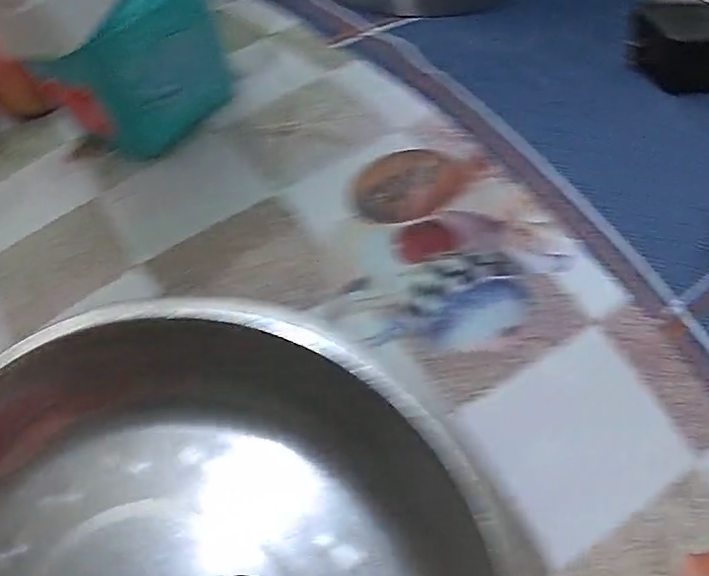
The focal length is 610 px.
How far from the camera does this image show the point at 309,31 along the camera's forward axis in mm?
336

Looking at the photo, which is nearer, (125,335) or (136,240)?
(125,335)

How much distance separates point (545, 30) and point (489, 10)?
3.6 cm

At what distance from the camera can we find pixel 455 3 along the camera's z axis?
33.5 centimetres

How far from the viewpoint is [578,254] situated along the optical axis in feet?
0.75

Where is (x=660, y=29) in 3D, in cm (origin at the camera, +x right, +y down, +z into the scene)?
(16.6, -14.9, 27.6)

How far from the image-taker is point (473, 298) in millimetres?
219

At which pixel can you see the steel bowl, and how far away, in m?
[450, 477], 0.154 m

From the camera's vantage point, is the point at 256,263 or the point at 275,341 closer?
the point at 275,341

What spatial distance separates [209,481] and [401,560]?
6.8 cm

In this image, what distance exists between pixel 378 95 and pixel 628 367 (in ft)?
0.56

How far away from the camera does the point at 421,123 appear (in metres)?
0.28

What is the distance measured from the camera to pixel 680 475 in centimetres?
17.6

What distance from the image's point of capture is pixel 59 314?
233mm

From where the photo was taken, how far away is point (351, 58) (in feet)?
1.03

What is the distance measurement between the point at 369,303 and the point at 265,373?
2.03 inches

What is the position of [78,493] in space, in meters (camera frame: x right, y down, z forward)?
(-0.096, 0.069, 0.187)

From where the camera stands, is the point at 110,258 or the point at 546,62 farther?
the point at 546,62
